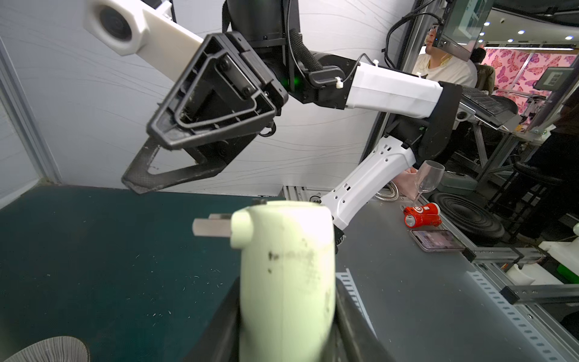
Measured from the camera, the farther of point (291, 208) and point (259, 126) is point (259, 126).
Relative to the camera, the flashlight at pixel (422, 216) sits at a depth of 25.7 inches.
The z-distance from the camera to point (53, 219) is 19.2 inches.
